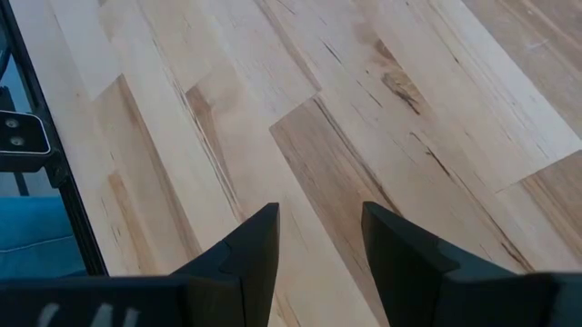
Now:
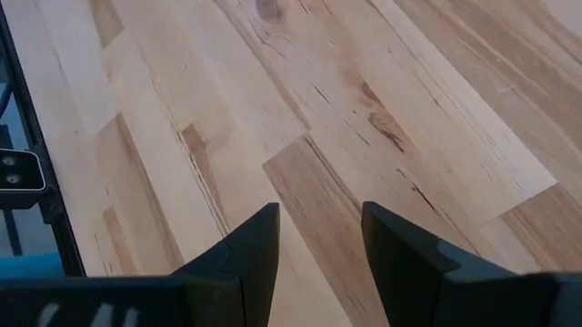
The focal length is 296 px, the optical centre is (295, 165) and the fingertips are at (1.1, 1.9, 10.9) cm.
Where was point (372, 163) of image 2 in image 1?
[385, 126]
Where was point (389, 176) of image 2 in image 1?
[402, 140]
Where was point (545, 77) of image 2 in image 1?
out of view
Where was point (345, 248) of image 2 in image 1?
[354, 214]
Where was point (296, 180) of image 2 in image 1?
[305, 143]
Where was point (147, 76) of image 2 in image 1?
[149, 36]
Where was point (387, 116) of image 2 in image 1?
[403, 76]
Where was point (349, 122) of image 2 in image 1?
[361, 82]
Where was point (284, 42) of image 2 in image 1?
out of view
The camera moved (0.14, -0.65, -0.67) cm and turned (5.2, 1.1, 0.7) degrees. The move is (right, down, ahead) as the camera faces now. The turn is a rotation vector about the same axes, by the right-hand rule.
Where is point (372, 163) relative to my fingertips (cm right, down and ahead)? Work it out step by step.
Match in image 1: (385, 126)
Lens distortion: small
Without the rotation = (385, 126) rotated by (-5.2, -1.1, -0.7) degrees = (378, 152)
Parallax in y = 152 - 163 = -11 px
Pixels from centre = 152 - 165 = -13 px
Depth = (focal length · move down - pixels from centre · move ahead) / parallax = (296 · (-0.65) - (-13) · (-0.67)) / (-11) = (-192.4 - 8.71) / (-11) = -201.11 / (-11) = 18.3 cm
Right of the camera = (x - centre x) · depth / focal length = (372 - 295) · 18.3 / 296 = 4.8 cm
Down from the camera = (y - centre y) · depth / focal length = (163 - 165) · 18.3 / 296 = -0.1 cm
Offset = (right, down, depth) - fingertips = (4.8, -0.1, 18.3) - (1.1, 1.9, 10.9) = (3.7, -2.0, 7.4) cm
Between the fingers? no
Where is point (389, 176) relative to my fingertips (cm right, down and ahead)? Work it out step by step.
Match in image 1: (402, 140)
Lens distortion: small, but the point shifts too little to triangulate reliably
Depth by eye ≈ 17.5 cm
Right of the camera = (x - centre x) · depth / focal length = (389 - 295) · 17.5 / 296 = 5.6 cm
Down from the camera = (y - centre y) · depth / focal length = (176 - 165) · 17.5 / 296 = 0.7 cm
Offset = (right, down, depth) - fingertips = (5.6, 0.7, 17.5) - (1.1, 1.9, 10.9) = (4.5, -1.2, 6.6) cm
Between the fingers? no
